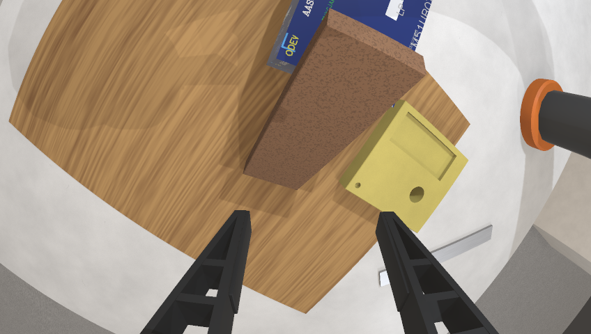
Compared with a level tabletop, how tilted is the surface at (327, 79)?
48 deg

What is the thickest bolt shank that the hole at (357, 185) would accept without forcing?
0.5 centimetres

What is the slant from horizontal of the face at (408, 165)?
0 deg

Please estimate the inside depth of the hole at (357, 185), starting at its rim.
0.3 centimetres

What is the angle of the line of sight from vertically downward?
20 deg

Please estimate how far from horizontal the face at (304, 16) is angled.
0 deg

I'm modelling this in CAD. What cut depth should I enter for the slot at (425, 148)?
0.4 centimetres

